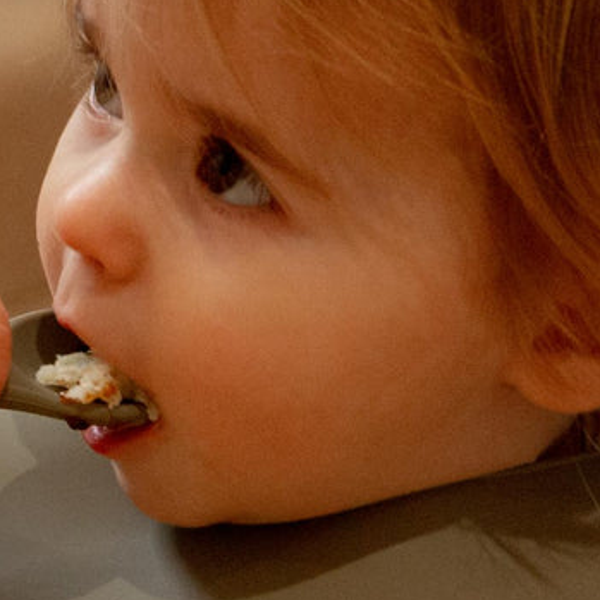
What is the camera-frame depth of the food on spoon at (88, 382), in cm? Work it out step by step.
Opposite edges: (36, 380), (148, 403)
Physical span parallel to the image plane ≈ 2.0 cm
Span in pixels = sqrt((148 - 36)^2 + (403 - 380)^2) = 114 px
Focal length ≈ 3420 px
Depth = focal length * physical span / span in pixels = 3420 * 2.0 / 114 = 60.0 cm
